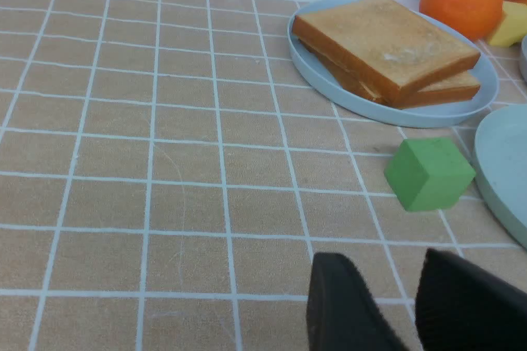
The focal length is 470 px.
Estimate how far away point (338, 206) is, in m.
0.29
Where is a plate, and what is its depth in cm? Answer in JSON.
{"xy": [440, 115], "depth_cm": 35.3}
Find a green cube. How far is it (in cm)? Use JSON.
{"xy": [428, 172], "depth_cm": 28.0}
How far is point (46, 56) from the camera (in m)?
0.36
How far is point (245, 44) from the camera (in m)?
0.41
